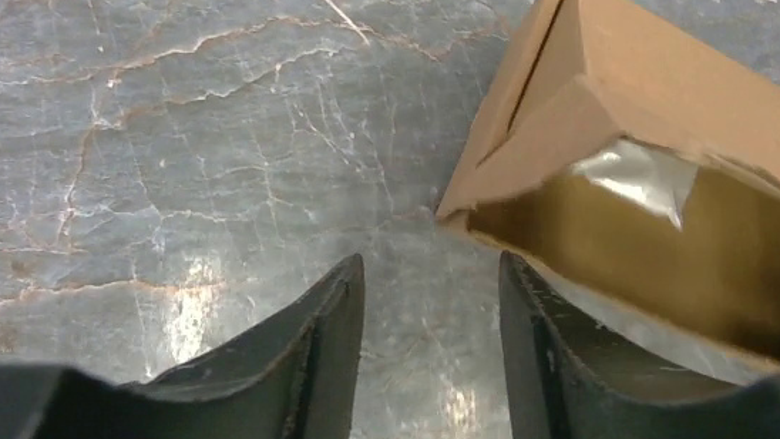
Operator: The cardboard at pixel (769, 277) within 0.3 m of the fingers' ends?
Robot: yep
